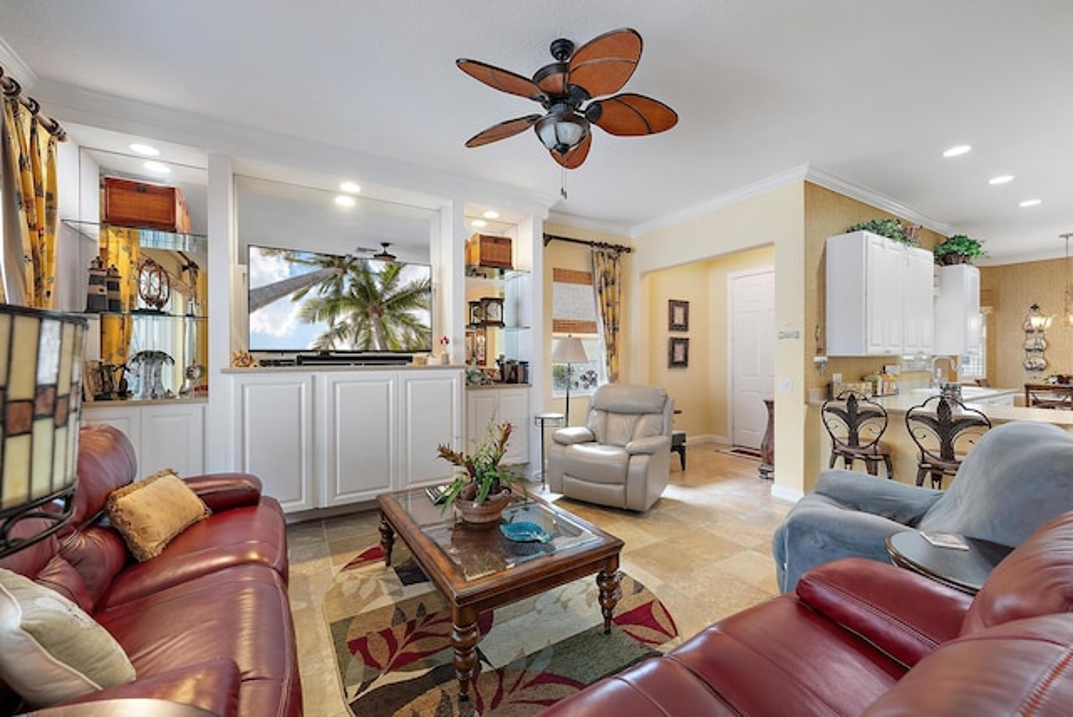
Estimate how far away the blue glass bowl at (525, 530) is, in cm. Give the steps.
Edges: (501, 532), (550, 533)
True size ≈ 22.0 cm
Apparent size = √((550 - 501)² + (533 - 532)²) = 49 px
Focal length ≈ 450 px
Depth = focal length · true size / apparent size = 450 · 22.0 / 49 = 202.0 cm
